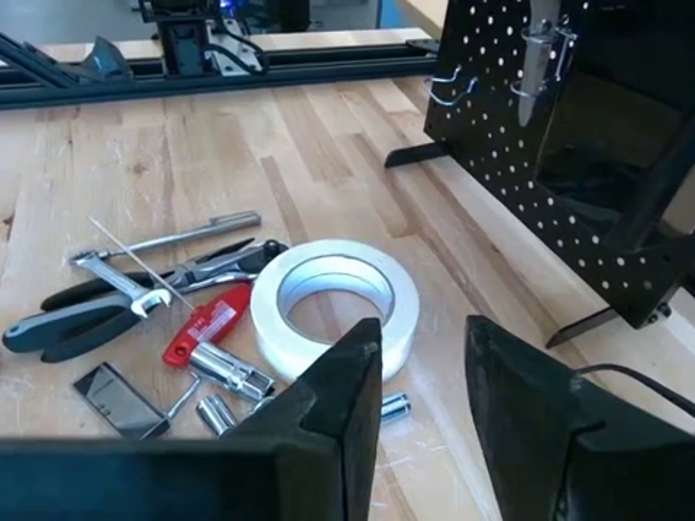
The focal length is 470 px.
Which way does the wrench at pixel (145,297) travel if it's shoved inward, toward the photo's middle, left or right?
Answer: Right.
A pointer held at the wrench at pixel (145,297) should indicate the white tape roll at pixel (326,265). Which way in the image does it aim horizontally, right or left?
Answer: Right.
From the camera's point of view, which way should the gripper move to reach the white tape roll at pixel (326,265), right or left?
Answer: Left.
